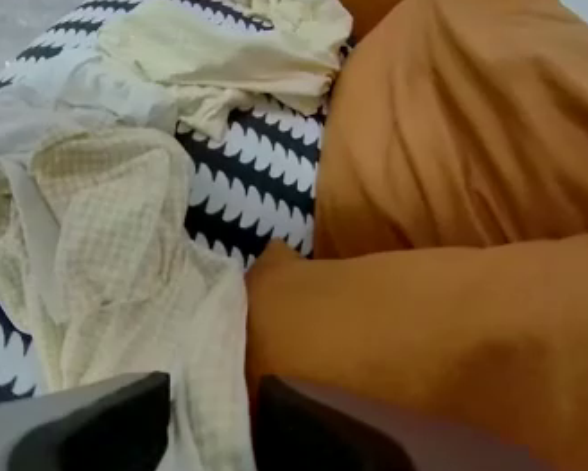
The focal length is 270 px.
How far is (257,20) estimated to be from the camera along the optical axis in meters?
0.35

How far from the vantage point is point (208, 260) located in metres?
0.17

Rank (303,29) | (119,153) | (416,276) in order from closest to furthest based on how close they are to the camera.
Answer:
1. (416,276)
2. (119,153)
3. (303,29)

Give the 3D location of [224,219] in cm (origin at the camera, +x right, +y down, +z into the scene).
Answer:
(-6.1, -1.5, 23.7)

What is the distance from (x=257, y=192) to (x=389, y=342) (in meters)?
0.20

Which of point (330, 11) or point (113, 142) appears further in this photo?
point (330, 11)

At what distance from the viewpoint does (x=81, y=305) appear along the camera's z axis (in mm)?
118

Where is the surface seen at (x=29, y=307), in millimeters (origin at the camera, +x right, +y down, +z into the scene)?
(-174, 50, 123)

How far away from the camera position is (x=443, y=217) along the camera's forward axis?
18.1 centimetres

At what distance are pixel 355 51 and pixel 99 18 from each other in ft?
1.15

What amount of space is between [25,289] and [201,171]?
17.9 centimetres

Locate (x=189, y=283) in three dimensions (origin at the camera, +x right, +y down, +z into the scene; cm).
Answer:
(-5.9, 2.8, 14.5)

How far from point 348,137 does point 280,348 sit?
0.23 metres

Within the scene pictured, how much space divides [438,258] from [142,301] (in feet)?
0.49

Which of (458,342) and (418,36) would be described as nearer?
(458,342)

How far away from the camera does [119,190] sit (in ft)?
0.42

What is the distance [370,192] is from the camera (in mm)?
234

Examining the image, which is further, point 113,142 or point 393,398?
point 113,142

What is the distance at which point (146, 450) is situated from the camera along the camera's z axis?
6.9 centimetres

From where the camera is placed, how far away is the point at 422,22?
0.25 metres

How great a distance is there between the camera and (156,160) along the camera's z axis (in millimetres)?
141

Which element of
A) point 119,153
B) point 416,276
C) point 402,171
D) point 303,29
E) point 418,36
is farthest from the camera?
point 303,29

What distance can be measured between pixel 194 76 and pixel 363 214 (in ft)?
0.63
